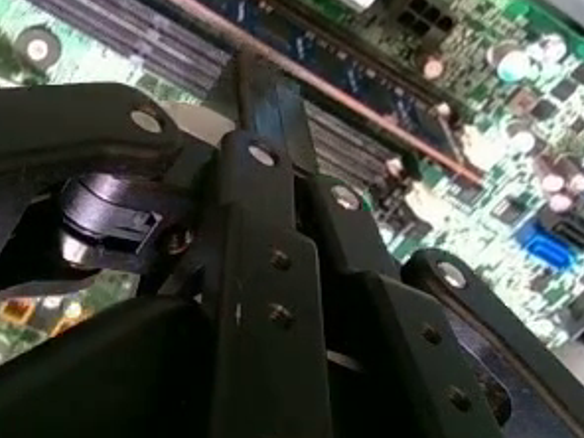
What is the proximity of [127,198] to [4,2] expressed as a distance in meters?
0.114

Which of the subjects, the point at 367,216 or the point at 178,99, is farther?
the point at 178,99

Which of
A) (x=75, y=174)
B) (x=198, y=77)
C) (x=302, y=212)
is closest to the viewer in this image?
(x=75, y=174)

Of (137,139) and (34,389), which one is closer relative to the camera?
(34,389)

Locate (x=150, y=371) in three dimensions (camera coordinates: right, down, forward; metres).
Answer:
(-0.014, 0.015, 0.078)

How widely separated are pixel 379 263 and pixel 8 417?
0.201 ft

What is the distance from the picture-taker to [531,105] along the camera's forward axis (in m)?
0.218

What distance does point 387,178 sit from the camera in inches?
8.74

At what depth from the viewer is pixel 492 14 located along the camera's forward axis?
0.203 meters

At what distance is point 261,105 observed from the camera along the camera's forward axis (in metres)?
0.141

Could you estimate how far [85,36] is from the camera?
0.647 ft

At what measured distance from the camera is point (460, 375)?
0.090 metres

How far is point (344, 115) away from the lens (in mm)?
215

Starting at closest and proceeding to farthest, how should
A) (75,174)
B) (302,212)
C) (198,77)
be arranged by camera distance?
(75,174) → (302,212) → (198,77)

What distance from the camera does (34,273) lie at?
102 millimetres

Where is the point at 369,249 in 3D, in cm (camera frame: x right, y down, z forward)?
(1.1, 0.4, 11.5)

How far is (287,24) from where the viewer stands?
0.183 meters

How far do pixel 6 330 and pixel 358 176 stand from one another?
12.8 centimetres

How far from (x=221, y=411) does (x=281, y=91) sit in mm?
91

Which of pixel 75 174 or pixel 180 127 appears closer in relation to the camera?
pixel 75 174

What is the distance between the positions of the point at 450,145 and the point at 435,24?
30 mm

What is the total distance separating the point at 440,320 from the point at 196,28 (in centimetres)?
12.2

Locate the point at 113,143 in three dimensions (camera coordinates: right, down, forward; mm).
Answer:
(-24, -10, 101)
